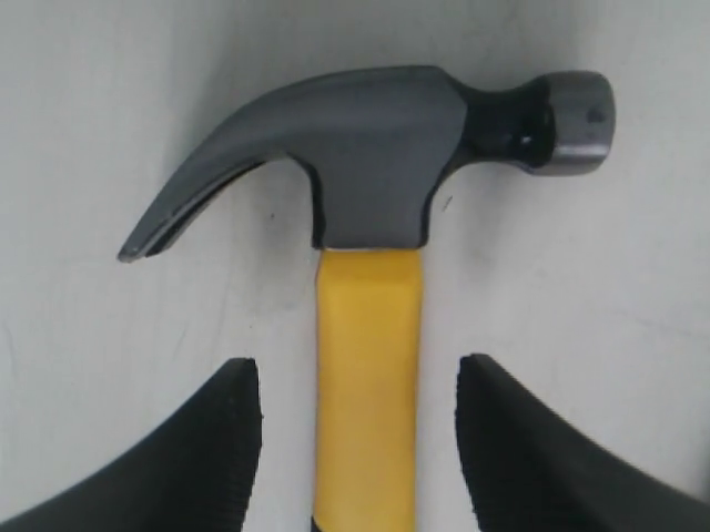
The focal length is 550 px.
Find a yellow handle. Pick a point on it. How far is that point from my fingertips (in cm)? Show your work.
Where the fingertips would meet: at (360, 398), depth ~ 12.0 cm
Yellow handle: at (368, 334), depth ~ 12.2 cm
Ahead = object depth - fingertip depth = 12.2 - 12.0 = 0.2 cm
Right of the fingertips ~ 0.2 cm
Down from the fingertips ~ -1.4 cm
Distance = sqrt(ahead**2 + right**2 + down**2) = sqrt(0.2**2 + 0.2**2 + (-1.4)**2) = 1.4 cm
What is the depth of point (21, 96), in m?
0.133
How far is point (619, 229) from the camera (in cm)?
14.0
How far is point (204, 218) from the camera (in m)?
0.137
